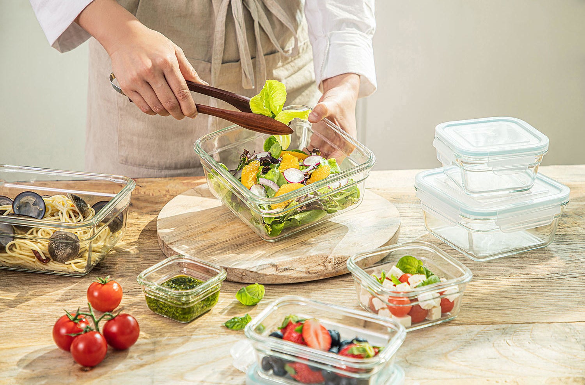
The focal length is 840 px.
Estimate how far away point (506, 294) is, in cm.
108.2
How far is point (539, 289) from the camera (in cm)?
109.2
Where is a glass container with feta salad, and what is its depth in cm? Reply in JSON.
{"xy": [409, 284], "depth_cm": 101.1}
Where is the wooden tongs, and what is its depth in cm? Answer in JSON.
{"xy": [229, 114], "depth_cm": 116.7}
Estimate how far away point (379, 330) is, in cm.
93.7
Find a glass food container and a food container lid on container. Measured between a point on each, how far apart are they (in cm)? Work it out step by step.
Glass food container: at (295, 200), depth ~ 113.9 cm
Food container lid on container: at (492, 207), depth ~ 111.8 cm
Offset in the image plane ~ 26.2 cm
Depth offset = 113.9 - 111.8 = 2.1 cm
Straight-line distance = sqrt(offset in the image plane**2 + depth offset**2) = sqrt(26.2**2 + 2.1**2) = 26.3 cm
